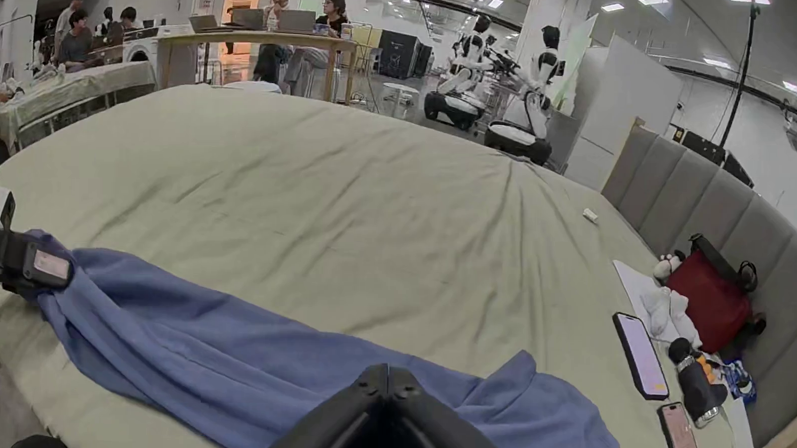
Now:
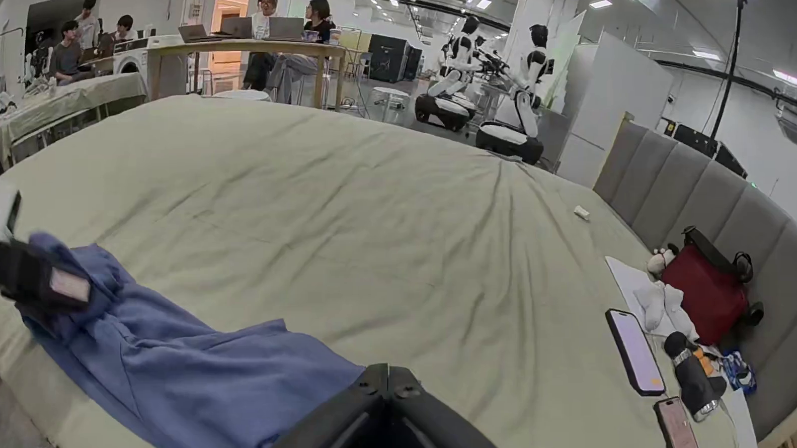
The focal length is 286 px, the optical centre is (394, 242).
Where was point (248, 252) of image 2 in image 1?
[260, 242]
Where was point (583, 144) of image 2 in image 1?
[592, 147]
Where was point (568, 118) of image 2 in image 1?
[578, 121]
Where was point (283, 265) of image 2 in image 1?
[296, 256]
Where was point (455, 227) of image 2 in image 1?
[467, 225]
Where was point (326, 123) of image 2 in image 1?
[337, 117]
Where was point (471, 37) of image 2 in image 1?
[482, 36]
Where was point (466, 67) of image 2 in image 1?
[477, 65]
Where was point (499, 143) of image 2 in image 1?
[508, 142]
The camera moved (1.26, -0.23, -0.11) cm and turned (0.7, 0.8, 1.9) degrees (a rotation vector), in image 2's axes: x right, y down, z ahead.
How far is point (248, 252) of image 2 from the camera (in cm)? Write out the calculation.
In image 1: (260, 242)
Lens distortion: too large to triangulate
Estimated depth ≈ 32.6 cm
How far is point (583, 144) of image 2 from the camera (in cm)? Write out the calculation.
In image 1: (592, 147)
Lens distortion: too large to triangulate
Estimated depth ≈ 251.2 cm
